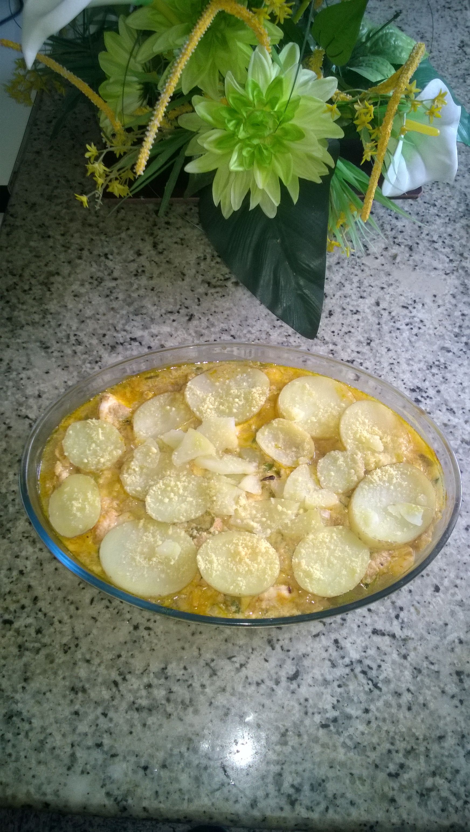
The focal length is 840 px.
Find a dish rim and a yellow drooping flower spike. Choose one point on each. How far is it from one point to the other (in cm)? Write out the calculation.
Dish rim: at (202, 617), depth ≈ 57.7 cm
Yellow drooping flower spike: at (389, 123), depth ≈ 59.2 cm
Gap in the image plane ≈ 36.8 cm
Depth gap = 59.2 - 57.7 = 1.5 cm
Distance = √(gap in the image plane² + depth gap²) = √(36.8² + 1.5²) = 36.8 cm
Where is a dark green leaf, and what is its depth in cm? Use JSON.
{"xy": [279, 250], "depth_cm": 67.4}
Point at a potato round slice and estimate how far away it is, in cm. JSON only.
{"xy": [148, 557], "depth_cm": 61.8}
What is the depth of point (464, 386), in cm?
73.5
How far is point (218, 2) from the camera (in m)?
0.56
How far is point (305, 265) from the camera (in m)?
0.67
